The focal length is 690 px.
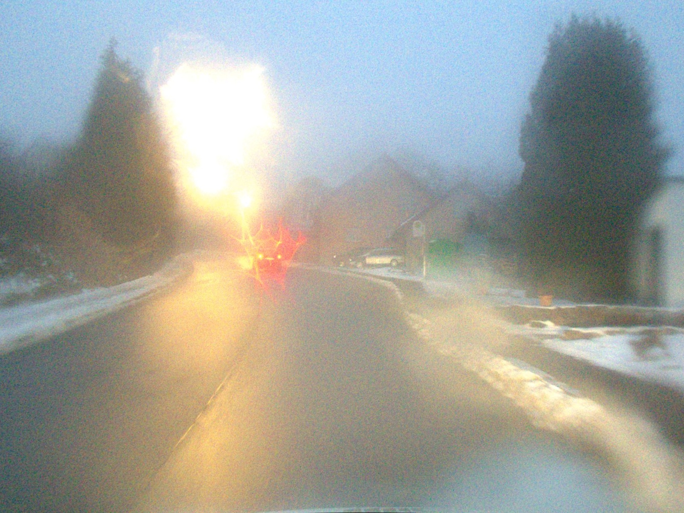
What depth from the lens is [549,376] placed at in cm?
842

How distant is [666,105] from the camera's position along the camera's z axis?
21543 mm

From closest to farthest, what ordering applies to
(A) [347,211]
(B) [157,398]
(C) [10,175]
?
(B) [157,398] < (C) [10,175] < (A) [347,211]

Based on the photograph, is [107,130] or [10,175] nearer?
[10,175]

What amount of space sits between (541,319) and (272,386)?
733 centimetres

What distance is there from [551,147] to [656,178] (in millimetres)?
3330

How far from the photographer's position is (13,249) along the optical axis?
18775mm

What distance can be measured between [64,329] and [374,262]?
41270 millimetres

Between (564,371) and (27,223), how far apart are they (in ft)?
51.3

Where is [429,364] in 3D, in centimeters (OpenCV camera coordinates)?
(124, 145, 973)

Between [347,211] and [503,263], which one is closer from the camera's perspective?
[503,263]

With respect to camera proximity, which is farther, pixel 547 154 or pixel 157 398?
pixel 547 154

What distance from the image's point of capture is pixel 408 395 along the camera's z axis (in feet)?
25.2

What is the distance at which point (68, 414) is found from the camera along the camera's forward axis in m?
6.71

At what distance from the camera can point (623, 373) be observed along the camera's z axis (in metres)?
8.80

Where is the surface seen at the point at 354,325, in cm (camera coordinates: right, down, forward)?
(28, 140, 1473)

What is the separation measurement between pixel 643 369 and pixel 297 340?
18.9ft

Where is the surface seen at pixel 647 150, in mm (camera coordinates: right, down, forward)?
(9160, -3018, 20426)

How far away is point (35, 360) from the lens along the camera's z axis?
9.81 m

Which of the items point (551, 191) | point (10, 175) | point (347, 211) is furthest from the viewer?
point (347, 211)

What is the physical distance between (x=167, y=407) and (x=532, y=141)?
729 inches

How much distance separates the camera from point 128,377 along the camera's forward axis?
847 centimetres

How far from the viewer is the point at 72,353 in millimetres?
10611
